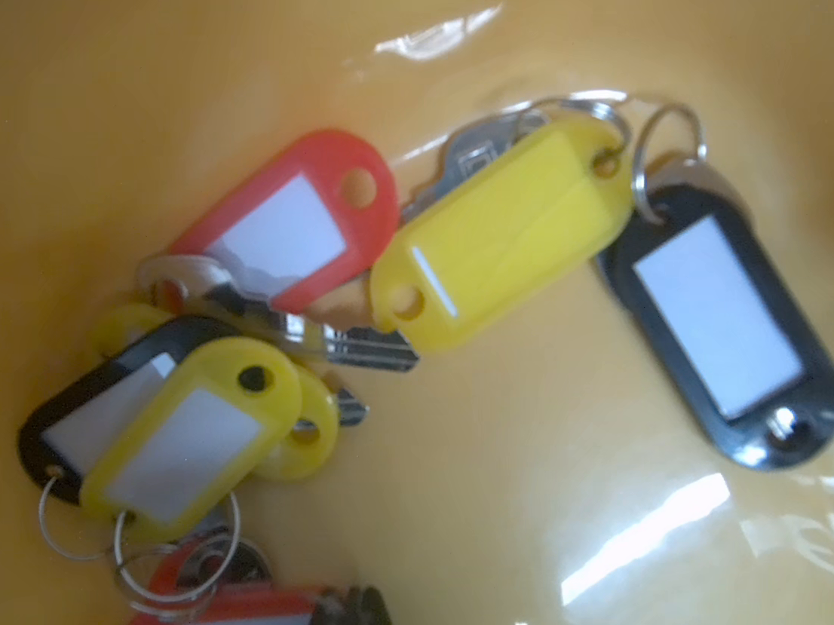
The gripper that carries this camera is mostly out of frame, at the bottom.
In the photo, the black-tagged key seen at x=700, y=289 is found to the right of the gripper.
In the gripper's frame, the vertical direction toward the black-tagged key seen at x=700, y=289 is up.
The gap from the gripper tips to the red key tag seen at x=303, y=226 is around 0.07 meters.
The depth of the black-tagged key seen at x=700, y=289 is 0.08 meters.
